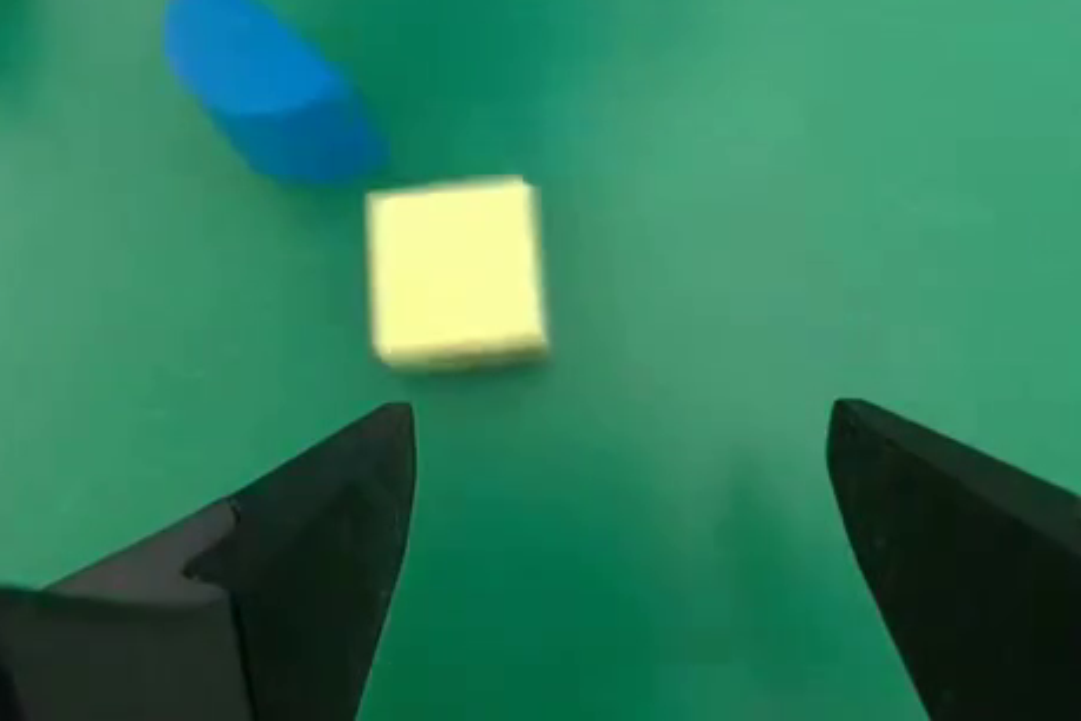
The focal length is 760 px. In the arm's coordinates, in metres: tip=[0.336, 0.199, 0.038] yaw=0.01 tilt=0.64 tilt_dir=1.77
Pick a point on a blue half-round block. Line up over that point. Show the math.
Blue half-round block: at (272, 93)
Spot straight below the gripper: (625, 449)
Error right in the image ≈ -0.061 m
Error up in the image ≈ 0.062 m
Image right, in the arm's axes = (cos(yaw), sin(yaw)) = (cos(0.01), sin(0.01)) = (1.000, 0.010)
Image up, in the arm's axes = (-sin(yaw), cos(yaw)) = (-0.010, 1.000)
Move = error right × image right + error up × image up = -0.061 × (1.000, 0.010) + 0.062 × (-0.010, 1.000) = (-0.062, 0.061) m
Goal = tip + move = (0.336, 0.199) + (-0.062, 0.061) = (0.274, 0.260) m
Distance to move = √((-0.062)² + 0.061²) = 0.087 m
Lined up to begin with (within 0.02 m)? 0.087 ≥ 0.02, so no
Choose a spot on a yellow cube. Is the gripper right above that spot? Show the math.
Yellow cube: at (455, 258)
Spot straight below the gripper: (625, 449)
Error right in the image ≈ -0.031 m
Error up in the image ≈ 0.035 m
Image right, in the arm's axes = (cos(yaw), sin(yaw)) = (cos(0.01), sin(0.01)) = (1.000, 0.010)
Image up, in the arm's axes = (-sin(yaw), cos(yaw)) = (-0.010, 1.000)
Move = error right × image right + error up × image up = -0.031 × (1.000, 0.010) + 0.035 × (-0.010, 1.000) = (-0.031, 0.035) m
Goal = tip + move = (0.336, 0.199) + (-0.031, 0.035) = (0.305, 0.234) m
Distance to move = √((-0.031)² + 0.035²) = 0.047 m
Lined up (within 0.02 m)? 0.047 ≥ 0.02, so no
